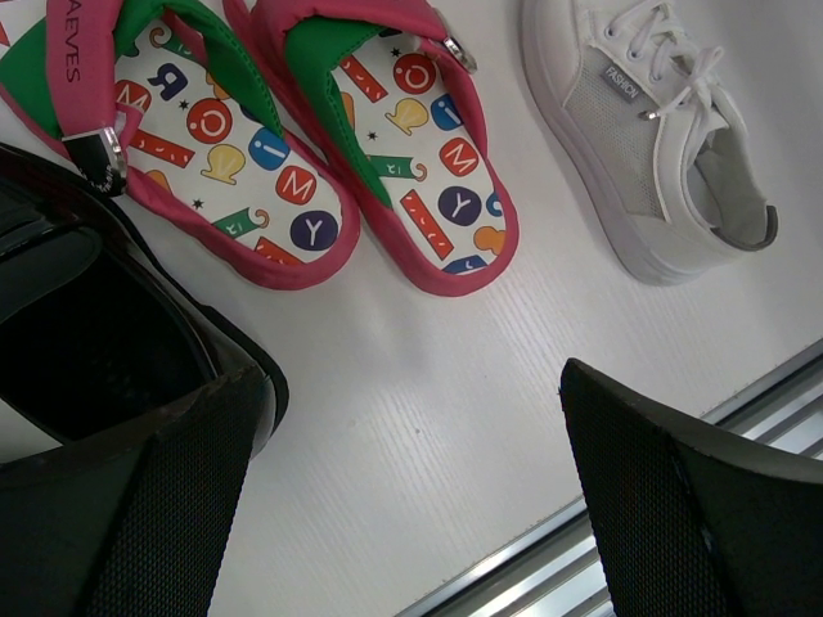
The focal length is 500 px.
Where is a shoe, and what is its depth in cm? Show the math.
Pixel: (376, 71)
Opposite edges: (330, 160), (475, 60)
Span in the image = √((475 − 330)² + (160 − 60)²) = 176 px
Physical span ≈ 10.5 cm
Distance = focal length × physical span / span in the image = 500 × 10.5 / 176 = 29.8 cm
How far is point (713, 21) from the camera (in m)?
0.375
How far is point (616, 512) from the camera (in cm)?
10.9
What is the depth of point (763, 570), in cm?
6.5
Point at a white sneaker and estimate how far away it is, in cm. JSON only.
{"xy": [633, 99], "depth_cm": 30.0}
